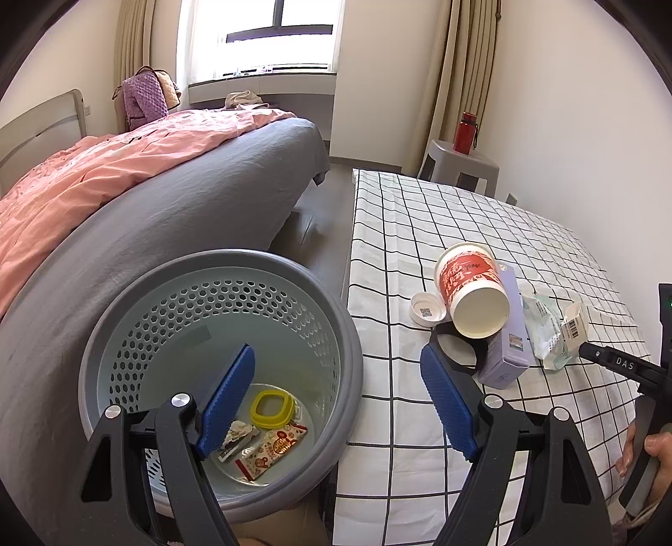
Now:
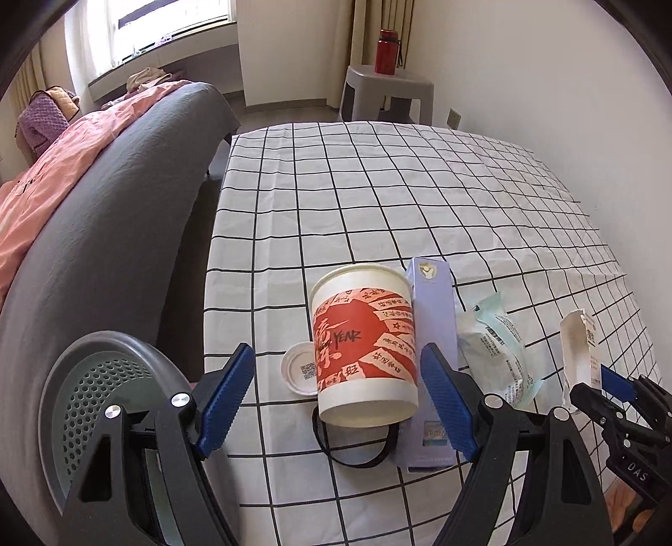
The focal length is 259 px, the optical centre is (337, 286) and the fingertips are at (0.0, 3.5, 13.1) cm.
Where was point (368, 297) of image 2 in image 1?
[479, 254]
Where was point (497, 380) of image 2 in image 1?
[543, 334]
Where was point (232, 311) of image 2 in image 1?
[372, 266]
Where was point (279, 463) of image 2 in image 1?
[402, 367]
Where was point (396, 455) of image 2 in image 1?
[486, 365]
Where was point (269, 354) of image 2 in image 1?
[399, 296]
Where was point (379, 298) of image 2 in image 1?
[484, 257]
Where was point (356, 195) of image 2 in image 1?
[449, 230]
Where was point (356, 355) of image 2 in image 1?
[479, 271]
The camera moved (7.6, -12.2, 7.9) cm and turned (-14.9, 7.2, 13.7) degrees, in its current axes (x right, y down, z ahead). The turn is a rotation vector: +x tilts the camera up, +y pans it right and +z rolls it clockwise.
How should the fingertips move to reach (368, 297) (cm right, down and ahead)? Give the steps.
Same point in image 1: (479, 254)
Lens distortion: too large to triangulate
Depth ≈ 14.0 cm
Right of the camera = (x − centre x) × depth ÷ focal length = (368 − 337) × 14.0 ÷ 259 = 1.7 cm
Down from the camera = (y − centre y) × depth ÷ focal length = (297 − 286) × 14.0 ÷ 259 = 0.6 cm
From the fingertips = (right, down, depth) − fingertips = (1.7, 0.6, 14.0) − (0.0, 3.5, 13.1) = (1.7, -2.9, 0.9) cm
Would the fingertips close on that exact spot? no
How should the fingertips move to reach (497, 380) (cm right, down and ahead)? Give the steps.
Same point in image 1: (543, 334)
Lens distortion: too large to triangulate
Depth ≈ 15.9 cm
Right of the camera ≈ 12.1 cm
Down from the camera ≈ 7.1 cm
From the fingertips = (right, down, depth) − fingertips = (12.1, 7.1, 15.9) − (0.0, 3.5, 13.1) = (12.1, 3.6, 2.8) cm
Would the fingertips close on that exact spot? no
